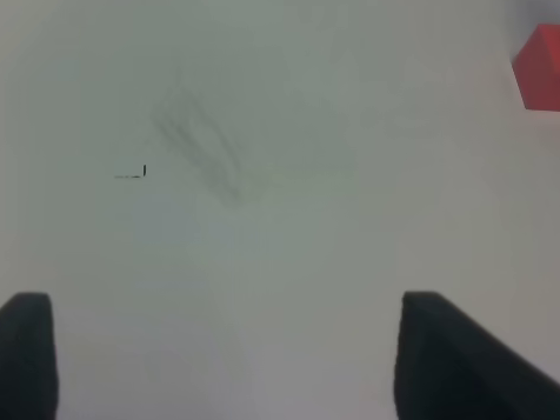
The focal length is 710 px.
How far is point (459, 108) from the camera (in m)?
0.475
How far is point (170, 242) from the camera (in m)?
0.399
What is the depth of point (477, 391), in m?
0.107
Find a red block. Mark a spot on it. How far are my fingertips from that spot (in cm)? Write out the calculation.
Where the fingertips would meet: pixel (234, 315), depth ≈ 12.4 cm
Red block: pixel (550, 66), depth ≈ 46.4 cm
Forward = object depth - fingertip depth = 46.4 - 12.4 = 34.0 cm
Right of the fingertips ≈ 21.2 cm
Down from the fingertips ≈ -7.9 cm
Distance = √(forward² + right² + down²) = √(34.0² + 21.2² + (-7.9)²) = 40.8 cm
